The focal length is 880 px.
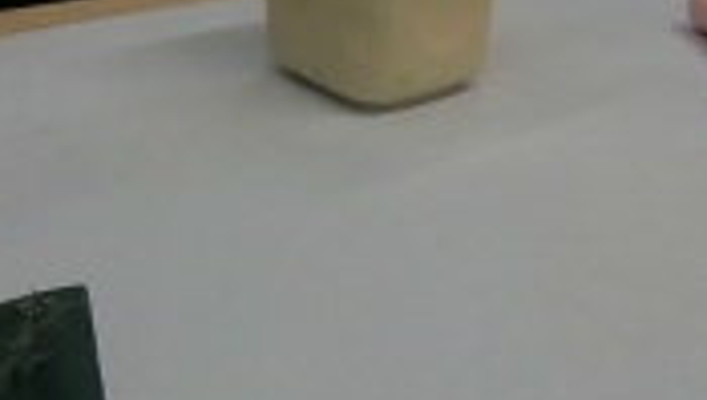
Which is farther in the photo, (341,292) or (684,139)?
(684,139)

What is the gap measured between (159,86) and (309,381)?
0.209m

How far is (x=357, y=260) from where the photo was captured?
0.930 ft

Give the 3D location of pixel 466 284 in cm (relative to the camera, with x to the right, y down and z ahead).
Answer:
(3.6, 2.7, 27.3)

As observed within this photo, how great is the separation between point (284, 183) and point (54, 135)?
0.313ft

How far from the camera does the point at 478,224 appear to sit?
307mm

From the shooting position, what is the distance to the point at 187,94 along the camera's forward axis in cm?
39.7

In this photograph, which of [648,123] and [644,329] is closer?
[644,329]

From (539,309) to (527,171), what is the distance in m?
0.095

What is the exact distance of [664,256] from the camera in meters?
0.291

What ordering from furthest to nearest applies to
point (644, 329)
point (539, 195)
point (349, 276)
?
point (539, 195), point (349, 276), point (644, 329)

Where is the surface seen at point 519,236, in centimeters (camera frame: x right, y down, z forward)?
(5.8, 1.3, 30.1)

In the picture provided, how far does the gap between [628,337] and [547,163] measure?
0.375ft

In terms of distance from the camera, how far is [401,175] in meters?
0.336

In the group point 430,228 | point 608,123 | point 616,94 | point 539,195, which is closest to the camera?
point 430,228

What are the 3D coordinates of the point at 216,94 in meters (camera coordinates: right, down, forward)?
(-0.058, -0.045, 0.398)

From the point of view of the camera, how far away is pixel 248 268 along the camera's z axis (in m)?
0.277

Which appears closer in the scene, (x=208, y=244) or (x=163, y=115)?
(x=208, y=244)

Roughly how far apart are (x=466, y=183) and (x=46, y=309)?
0.850ft

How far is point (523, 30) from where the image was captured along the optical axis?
0.502 metres

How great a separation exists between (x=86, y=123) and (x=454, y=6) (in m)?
0.158

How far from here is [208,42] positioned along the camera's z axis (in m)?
0.456

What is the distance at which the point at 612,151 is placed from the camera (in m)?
0.364
